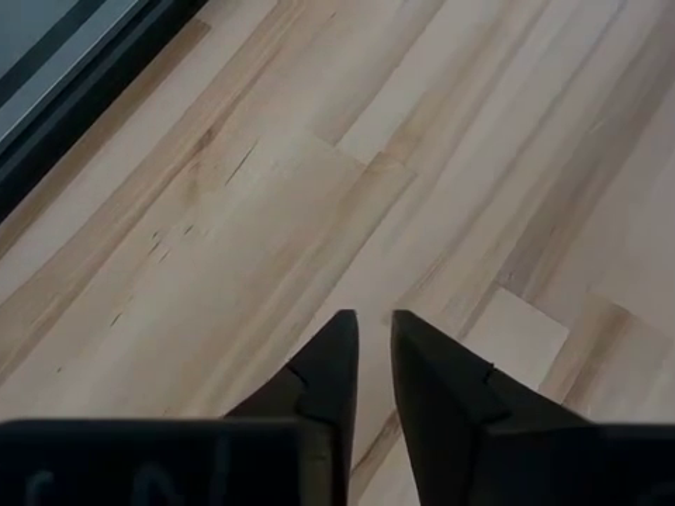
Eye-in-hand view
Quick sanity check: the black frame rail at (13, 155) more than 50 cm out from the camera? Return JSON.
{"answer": false}
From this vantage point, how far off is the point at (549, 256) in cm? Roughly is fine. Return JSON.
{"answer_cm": 24}
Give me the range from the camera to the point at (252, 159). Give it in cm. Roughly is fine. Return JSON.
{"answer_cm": 26}
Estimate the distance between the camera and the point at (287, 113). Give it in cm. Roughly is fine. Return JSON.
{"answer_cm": 27}
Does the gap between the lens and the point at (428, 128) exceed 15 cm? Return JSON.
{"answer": true}
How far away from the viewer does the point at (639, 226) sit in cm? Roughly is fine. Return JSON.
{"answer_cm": 24}
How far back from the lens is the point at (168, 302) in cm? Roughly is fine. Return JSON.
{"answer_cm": 24}
